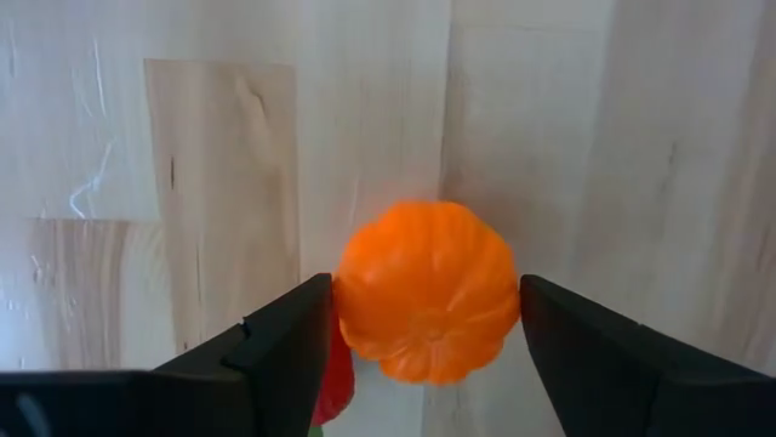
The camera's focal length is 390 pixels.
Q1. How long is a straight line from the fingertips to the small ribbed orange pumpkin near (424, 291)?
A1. 12 millimetres.

